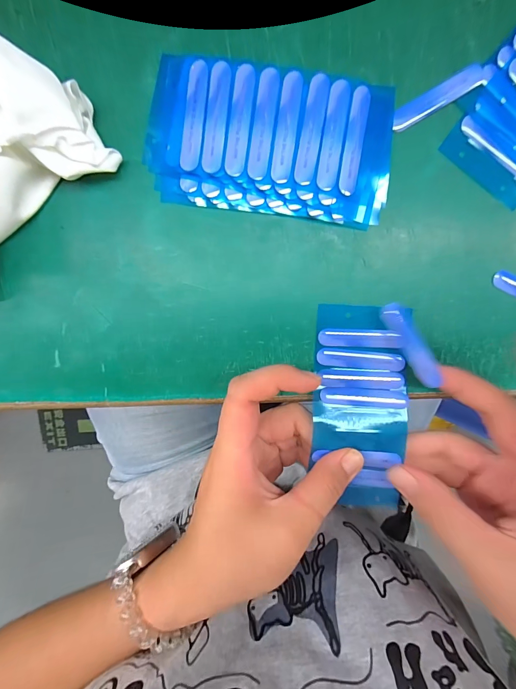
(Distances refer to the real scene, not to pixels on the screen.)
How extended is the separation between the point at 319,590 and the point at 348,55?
1.021 feet

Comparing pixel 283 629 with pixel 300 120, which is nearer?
pixel 300 120

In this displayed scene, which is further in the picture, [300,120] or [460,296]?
[460,296]

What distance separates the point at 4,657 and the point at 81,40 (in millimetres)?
377

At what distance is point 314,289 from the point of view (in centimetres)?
17.8

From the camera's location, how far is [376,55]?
0.164 metres

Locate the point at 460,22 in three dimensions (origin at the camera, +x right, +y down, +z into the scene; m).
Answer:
(0.104, -0.165, 0.162)

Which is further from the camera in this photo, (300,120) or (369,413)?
(369,413)

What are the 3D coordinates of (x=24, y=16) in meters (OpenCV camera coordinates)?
(-0.118, -0.165, 0.159)

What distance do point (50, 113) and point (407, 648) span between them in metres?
0.314

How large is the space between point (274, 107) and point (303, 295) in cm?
9.4

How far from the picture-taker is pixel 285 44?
0.162 meters

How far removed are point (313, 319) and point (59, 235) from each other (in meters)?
0.149

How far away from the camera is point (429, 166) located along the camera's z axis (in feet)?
0.560

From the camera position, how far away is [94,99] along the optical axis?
16.2cm

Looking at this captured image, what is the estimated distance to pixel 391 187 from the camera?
0.171m

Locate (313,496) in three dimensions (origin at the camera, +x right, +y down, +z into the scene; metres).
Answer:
(0.028, 0.078, 0.162)

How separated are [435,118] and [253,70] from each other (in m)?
0.098

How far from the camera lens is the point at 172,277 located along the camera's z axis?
17.7cm

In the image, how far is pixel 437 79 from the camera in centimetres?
16.5

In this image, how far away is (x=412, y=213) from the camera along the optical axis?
0.174 m
